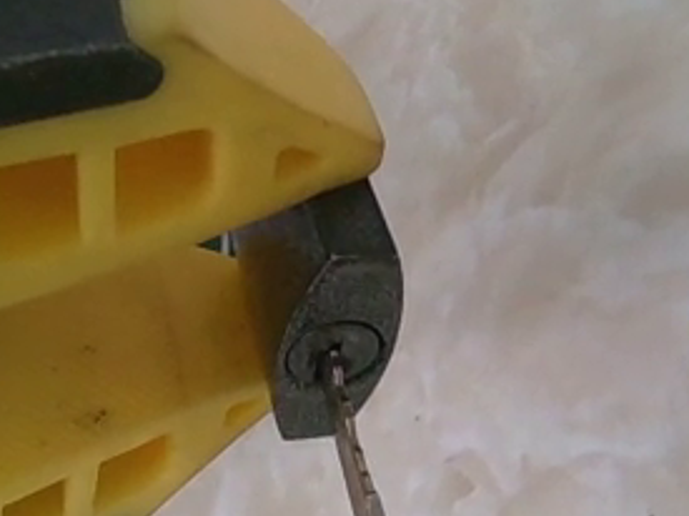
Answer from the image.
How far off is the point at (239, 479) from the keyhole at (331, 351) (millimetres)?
~249 millimetres
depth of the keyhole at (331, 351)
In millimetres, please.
~108 millimetres
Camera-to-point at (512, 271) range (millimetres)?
~265 millimetres
